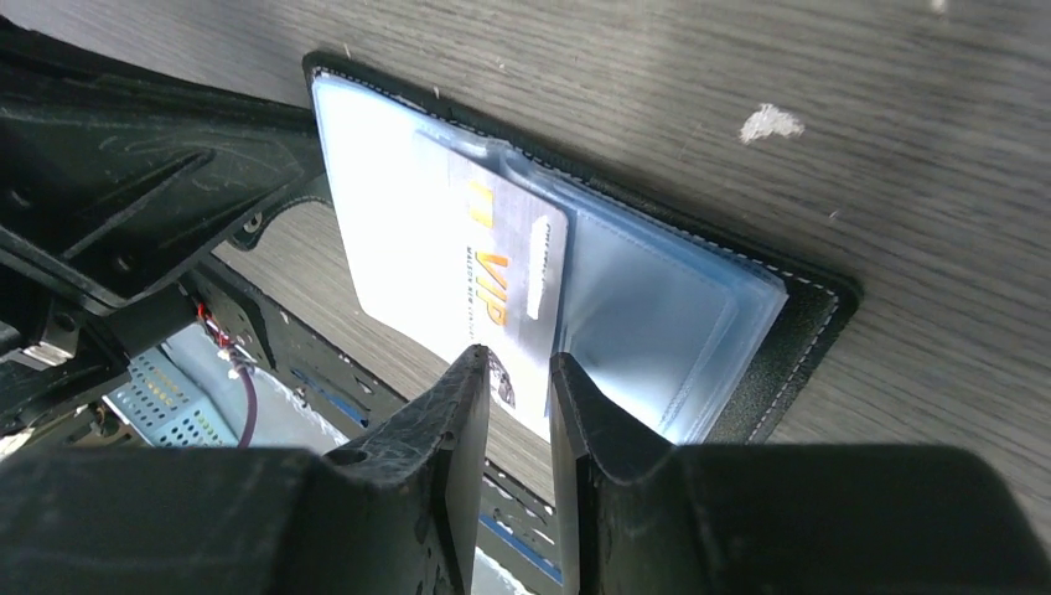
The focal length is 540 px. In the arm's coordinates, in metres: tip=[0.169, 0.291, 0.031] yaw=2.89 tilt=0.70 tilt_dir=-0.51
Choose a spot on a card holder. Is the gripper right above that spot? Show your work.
Card holder: pixel (793, 325)
Where the gripper would land: (538, 341)
Gap right in the image ~ 0.059 m
Gap up in the image ~ 0.038 m
Image right, in the arm's axes = (cos(yaw), sin(yaw)) = (cos(2.89), sin(2.89)) = (-0.969, 0.249)
Image up, in the arm's axes = (-sin(yaw), cos(yaw)) = (-0.249, -0.969)
Move = gap right * image right + gap up * image up = 0.059 * (-0.969, 0.249) + 0.038 * (-0.249, -0.969) = (-0.067, -0.022) m
Goal = tip + move = (0.169, 0.291) + (-0.067, -0.022) = (0.102, 0.269) m
Length of the move = sqrt((-0.067)**2 + (-0.022)**2) = 0.071 m
Lined up (within 0.02 m)? 0.071 >= 0.02, so no
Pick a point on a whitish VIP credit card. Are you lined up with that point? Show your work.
Whitish VIP credit card: pixel (496, 267)
Where the gripper would land: (538, 341)
Gap right in the image ~ -0.014 m
Gap up in the image ~ 0.020 m
Image right, in the arm's axes = (cos(yaw), sin(yaw)) = (cos(2.89), sin(2.89)) = (-0.969, 0.249)
Image up, in the arm's axes = (-sin(yaw), cos(yaw)) = (-0.249, -0.969)
Move = gap right * image right + gap up * image up = -0.014 * (-0.969, 0.249) + 0.020 * (-0.249, -0.969) = (0.009, -0.023) m
Goal = tip + move = (0.169, 0.291) + (0.009, -0.023) = (0.178, 0.268) m
Length of the move = sqrt(0.009**2 + (-0.023)**2) = 0.025 m
Lined up (within 0.02 m)? 0.025 >= 0.02, so no
